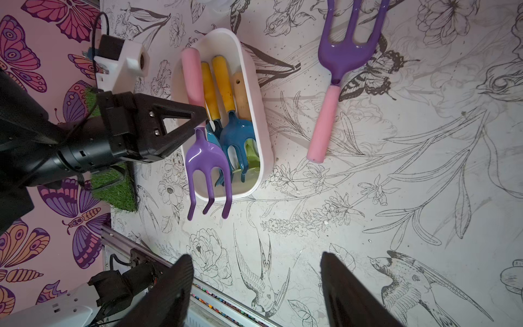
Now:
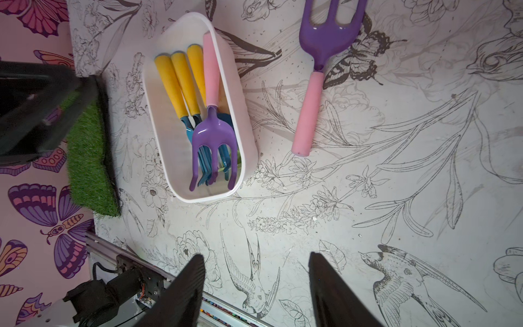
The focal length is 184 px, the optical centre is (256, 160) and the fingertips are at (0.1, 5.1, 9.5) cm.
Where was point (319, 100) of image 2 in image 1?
[335, 112]
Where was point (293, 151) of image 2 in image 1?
[308, 158]
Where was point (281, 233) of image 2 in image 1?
[293, 235]
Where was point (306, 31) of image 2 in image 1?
[324, 48]
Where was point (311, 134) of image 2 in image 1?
[326, 142]
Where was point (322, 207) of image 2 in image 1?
[334, 212]
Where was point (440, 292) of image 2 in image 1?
[447, 300]
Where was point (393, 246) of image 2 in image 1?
[402, 253]
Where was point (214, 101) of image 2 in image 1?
[236, 108]
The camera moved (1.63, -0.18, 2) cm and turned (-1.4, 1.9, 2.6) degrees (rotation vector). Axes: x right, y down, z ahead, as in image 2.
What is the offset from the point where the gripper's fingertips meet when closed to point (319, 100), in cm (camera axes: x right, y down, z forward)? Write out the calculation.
Match in image 1: (335, 112)
Lens distortion: small
Corrected for the turn = (335, 112) rotated by (1.4, -1.9, -2.6) degrees = (326, 104)
Shift in x = 326 − 319 = 7 px, too small to triangulate
Depth by eye ≈ 23.7 cm
Right of the camera ≈ 8.1 cm
Down from the camera ≈ -7.1 cm
From the fingertips = (right, down, depth) − fingertips = (8.1, -7.1, 23.7) − (0.1, 5.1, 9.5) = (8.0, -12.2, 14.2) cm
If I closed now, would that point be between the fingertips? no
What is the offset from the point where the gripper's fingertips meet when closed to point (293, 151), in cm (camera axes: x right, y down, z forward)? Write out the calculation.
Match in image 1: (308, 158)
Lens distortion: small
Corrected for the turn = (308, 158) rotated by (1.4, -1.9, -2.6) degrees = (301, 151)
Shift in x = 301 − 293 = 8 px, too small to triangulate
Depth by eye ≈ 25.0 cm
Right of the camera ≈ 4.9 cm
Down from the camera ≈ -1.1 cm
From the fingertips = (right, down, depth) − fingertips = (4.9, -1.1, 25.0) − (0.1, 5.1, 9.5) = (4.8, -6.2, 15.5) cm
If I closed now, would that point be between the fingertips? no
